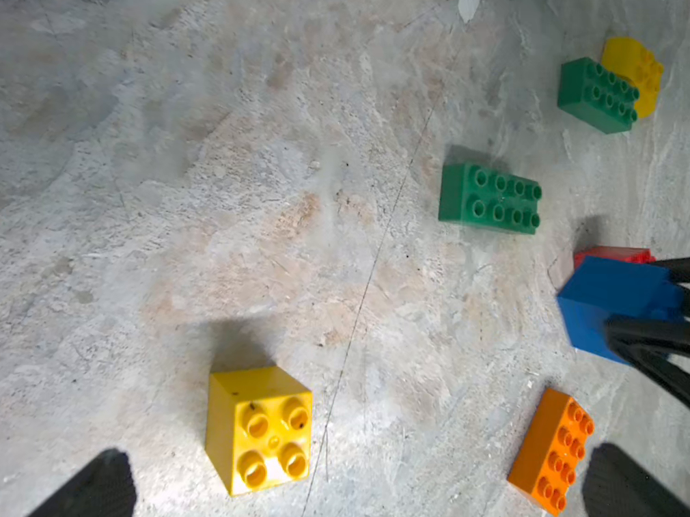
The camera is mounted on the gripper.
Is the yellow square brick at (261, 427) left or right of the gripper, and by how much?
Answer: 3.6 cm left
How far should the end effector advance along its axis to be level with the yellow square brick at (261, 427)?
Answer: around 5.4 cm
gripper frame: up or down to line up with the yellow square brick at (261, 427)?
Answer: down
